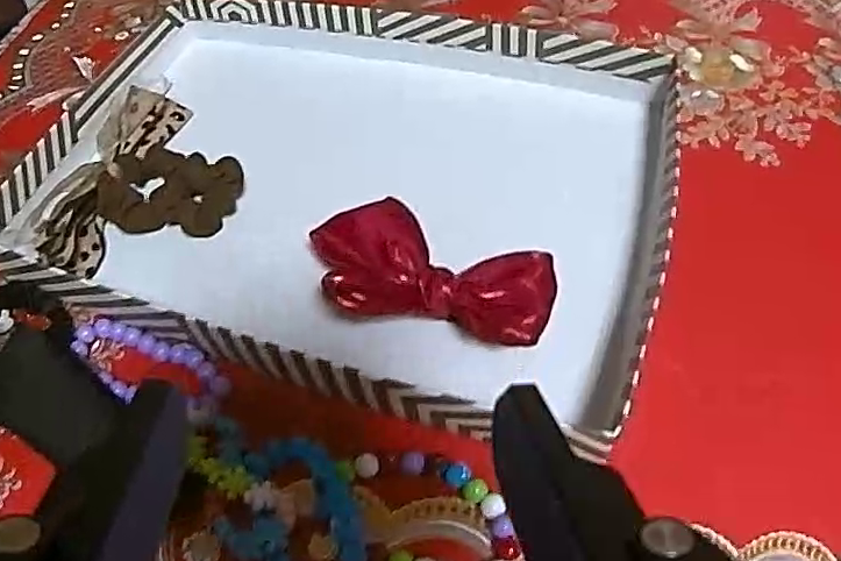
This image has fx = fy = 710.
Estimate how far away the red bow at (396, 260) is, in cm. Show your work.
Real size: about 11.2 cm
Edge pixels: (310, 242), (555, 294)
Size in the image = sqrt((555 - 310)^2 + (294 - 242)^2) = 250 px
Distance = focal length * real size / size in the image = 710 * 11.2 / 250 = 31.8 cm
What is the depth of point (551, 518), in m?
0.078
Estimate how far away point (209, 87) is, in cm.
45.2
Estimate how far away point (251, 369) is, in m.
0.304
